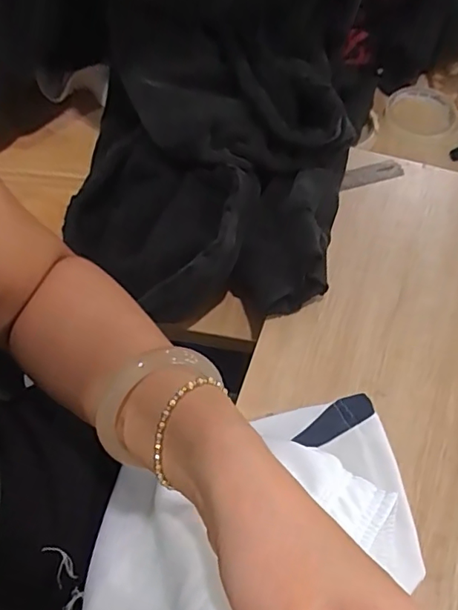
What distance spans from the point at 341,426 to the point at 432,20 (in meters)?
0.55

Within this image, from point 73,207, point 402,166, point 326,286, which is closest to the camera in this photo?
point 326,286

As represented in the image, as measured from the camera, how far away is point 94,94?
2.281 ft

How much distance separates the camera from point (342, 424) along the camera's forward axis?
39.1 centimetres

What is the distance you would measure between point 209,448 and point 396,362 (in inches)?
11.44

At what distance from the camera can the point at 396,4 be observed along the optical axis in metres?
0.69

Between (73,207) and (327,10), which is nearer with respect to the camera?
(73,207)

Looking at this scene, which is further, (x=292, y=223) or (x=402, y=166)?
(x=402, y=166)

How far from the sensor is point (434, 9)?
0.70 meters

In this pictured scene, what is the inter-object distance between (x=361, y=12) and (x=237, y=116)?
8.73 inches

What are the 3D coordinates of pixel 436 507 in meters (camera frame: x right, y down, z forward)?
(0.162, 0.158, 0.382)

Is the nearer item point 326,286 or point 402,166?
point 326,286

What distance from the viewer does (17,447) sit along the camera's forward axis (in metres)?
0.39

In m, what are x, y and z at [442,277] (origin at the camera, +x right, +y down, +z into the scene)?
(0.205, -0.022, 0.514)

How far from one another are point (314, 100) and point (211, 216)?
175 mm

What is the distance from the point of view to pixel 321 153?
22.53 inches

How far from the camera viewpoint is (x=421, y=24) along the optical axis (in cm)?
70.8

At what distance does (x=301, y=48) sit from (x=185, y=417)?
0.51 metres

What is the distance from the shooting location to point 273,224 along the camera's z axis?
52.2cm

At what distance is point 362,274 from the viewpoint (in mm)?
519

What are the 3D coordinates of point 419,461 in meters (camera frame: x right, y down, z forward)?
(0.154, 0.128, 0.405)

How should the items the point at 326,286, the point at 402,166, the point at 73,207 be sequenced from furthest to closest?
the point at 402,166 → the point at 73,207 → the point at 326,286

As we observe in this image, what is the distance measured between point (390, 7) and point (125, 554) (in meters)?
0.66
